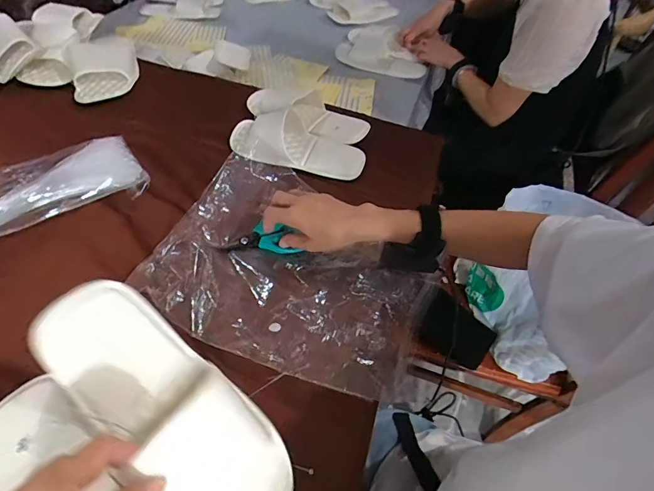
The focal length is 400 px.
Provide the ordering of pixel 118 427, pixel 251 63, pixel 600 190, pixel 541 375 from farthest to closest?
1. pixel 251 63
2. pixel 600 190
3. pixel 541 375
4. pixel 118 427

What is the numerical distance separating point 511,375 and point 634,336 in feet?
1.915

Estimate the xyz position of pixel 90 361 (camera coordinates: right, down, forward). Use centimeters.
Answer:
(-17.8, 8.8, 29.8)

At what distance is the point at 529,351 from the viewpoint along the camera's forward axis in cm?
80.2

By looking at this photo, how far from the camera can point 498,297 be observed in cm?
85.5

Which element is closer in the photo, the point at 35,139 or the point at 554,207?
the point at 35,139

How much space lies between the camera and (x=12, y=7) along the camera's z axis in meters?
1.061

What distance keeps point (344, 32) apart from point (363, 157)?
808 mm

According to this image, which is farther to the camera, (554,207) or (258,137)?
(554,207)

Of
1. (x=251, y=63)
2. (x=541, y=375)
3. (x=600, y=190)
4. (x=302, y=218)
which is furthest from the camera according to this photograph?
(x=251, y=63)

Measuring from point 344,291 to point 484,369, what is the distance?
1.676 ft

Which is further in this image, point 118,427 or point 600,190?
point 600,190

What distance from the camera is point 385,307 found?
49.1 cm

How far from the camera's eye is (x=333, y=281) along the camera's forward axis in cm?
49.5

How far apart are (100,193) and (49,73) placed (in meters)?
0.400

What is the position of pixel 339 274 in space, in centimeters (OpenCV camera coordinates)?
(1.5, 3.7, 50.0)

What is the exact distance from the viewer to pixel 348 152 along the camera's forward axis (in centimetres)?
67.9

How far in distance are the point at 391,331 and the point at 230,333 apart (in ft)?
0.621

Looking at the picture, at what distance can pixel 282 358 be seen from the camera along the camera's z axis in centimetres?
42.9

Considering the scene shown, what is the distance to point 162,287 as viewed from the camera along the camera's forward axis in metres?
0.491

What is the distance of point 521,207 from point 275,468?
739 millimetres

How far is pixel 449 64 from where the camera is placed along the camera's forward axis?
1230 mm

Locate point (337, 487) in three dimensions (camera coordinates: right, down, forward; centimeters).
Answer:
(1.0, 22.9, 37.6)
